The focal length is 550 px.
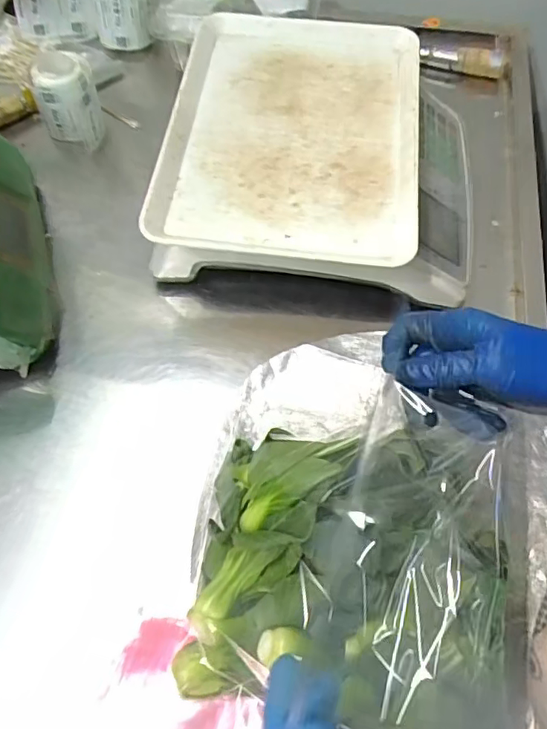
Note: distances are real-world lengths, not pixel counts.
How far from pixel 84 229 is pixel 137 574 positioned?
1.096 ft

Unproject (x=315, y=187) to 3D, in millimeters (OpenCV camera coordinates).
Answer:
(34, -144, 447)

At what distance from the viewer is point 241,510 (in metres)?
0.338

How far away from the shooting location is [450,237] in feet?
1.551

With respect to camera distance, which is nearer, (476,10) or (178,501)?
(178,501)

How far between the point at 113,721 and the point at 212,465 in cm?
17.8

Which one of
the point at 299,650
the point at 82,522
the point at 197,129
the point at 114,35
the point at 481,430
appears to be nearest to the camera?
the point at 299,650

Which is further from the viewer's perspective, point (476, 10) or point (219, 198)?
point (476, 10)

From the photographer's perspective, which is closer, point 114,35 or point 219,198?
point 219,198

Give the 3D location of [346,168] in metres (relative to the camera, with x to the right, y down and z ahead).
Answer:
(0.061, -0.163, 0.456)

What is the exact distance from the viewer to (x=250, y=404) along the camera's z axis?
0.444 metres

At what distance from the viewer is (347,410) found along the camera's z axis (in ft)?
1.428

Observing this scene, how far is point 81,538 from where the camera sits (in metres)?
0.407

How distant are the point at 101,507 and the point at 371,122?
0.392 metres

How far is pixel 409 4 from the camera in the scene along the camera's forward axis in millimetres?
706

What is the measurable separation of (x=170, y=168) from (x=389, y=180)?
177 mm

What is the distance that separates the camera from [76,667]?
367mm

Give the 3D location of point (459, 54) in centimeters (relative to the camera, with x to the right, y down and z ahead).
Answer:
(21.2, -35.3, 62.4)

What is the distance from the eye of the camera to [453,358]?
311mm

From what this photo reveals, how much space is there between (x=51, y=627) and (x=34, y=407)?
0.169 metres

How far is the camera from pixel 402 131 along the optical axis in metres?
0.466

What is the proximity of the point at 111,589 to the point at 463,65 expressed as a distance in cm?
65.0

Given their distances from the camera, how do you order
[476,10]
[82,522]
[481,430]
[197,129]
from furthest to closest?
1. [476,10]
2. [197,129]
3. [82,522]
4. [481,430]
